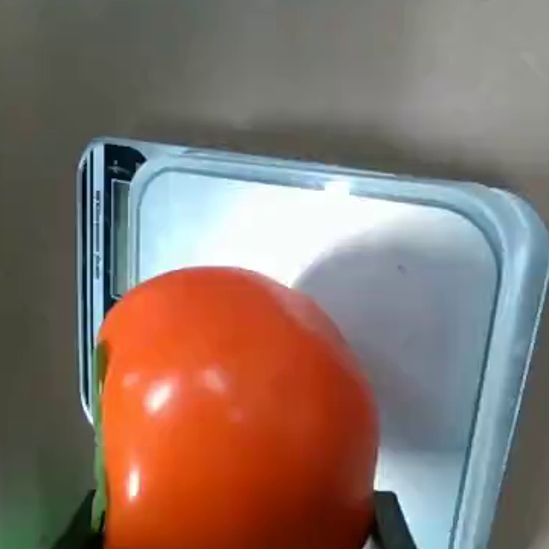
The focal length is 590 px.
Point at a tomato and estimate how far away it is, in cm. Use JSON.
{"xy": [240, 418], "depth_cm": 11.8}
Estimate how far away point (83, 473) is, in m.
0.348
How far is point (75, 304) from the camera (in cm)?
31.7
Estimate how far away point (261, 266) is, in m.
0.200
